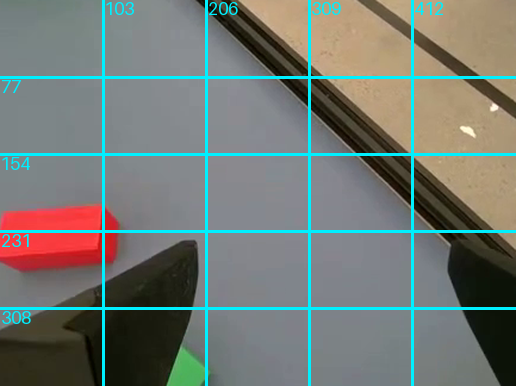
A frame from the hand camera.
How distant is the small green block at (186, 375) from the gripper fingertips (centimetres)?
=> 14.4 cm
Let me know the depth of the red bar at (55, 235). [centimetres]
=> 22.9 cm
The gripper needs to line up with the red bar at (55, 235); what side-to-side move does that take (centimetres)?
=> Left 14.8 cm
